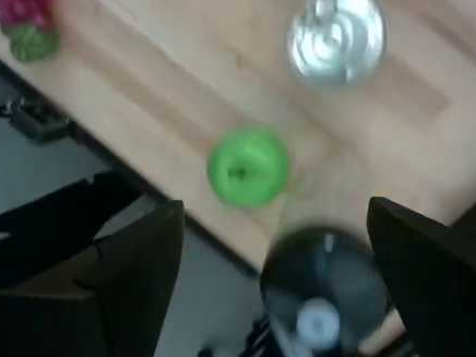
For a 51 mm opening, is the green apple narrow enough? Yes or no?

no

If you stretched a string from the green apple at column 249, row 167 straight to the tin can at column 337, row 34, how long would it be? Roughly is fine. Answer in a sentence.

From the green apple to the tin can it is 136 mm.

Does the dark-capped jar or the tin can sit farther from the camera? Answer in a sentence.

For the dark-capped jar versus the tin can, the deeper object is the tin can.

